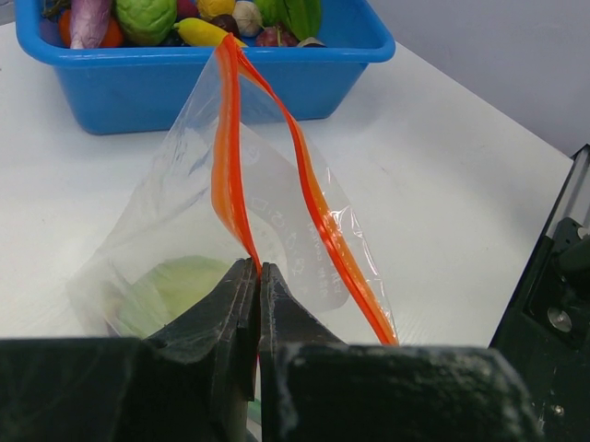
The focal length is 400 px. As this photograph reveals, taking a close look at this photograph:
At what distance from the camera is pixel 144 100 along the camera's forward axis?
40.8cm

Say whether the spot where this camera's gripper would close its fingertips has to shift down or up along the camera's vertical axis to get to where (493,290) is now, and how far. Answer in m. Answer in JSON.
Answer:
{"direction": "down", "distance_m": 0.064}

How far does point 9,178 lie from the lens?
0.382 meters

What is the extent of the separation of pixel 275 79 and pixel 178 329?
40.3 cm

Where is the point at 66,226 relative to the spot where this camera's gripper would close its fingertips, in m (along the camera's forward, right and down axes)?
(0.224, -0.207, -0.013)

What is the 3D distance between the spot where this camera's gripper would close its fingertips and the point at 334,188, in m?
0.340

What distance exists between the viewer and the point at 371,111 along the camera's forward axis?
1.978ft

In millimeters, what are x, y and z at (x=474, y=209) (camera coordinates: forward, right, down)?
(550, 240, -15)

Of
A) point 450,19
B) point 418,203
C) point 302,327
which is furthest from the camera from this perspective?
point 450,19

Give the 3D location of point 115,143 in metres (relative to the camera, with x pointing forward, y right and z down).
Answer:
(0.441, -0.203, -0.088)

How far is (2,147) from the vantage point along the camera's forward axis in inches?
15.65

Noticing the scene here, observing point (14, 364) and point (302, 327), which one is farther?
point (302, 327)

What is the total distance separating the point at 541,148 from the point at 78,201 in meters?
0.695

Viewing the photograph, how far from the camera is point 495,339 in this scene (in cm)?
44.5

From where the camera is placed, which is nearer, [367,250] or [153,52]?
[153,52]

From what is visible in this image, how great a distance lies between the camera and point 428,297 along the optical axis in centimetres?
45.0

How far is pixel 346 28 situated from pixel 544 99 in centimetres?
40.4

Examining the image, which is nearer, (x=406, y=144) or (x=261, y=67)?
(x=261, y=67)

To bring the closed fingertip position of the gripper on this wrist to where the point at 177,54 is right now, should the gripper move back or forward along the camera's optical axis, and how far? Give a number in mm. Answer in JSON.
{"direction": "forward", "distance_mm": 211}

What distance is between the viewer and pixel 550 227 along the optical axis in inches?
22.53

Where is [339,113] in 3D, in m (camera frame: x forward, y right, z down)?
(0.579, 0.063, -0.154)

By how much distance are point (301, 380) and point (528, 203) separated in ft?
2.138

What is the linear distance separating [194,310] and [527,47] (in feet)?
2.563

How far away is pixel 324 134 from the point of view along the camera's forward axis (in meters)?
0.545

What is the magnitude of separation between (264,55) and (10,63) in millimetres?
320

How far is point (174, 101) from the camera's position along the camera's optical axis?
0.424 m

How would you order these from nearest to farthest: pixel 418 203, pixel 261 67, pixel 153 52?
pixel 153 52
pixel 261 67
pixel 418 203
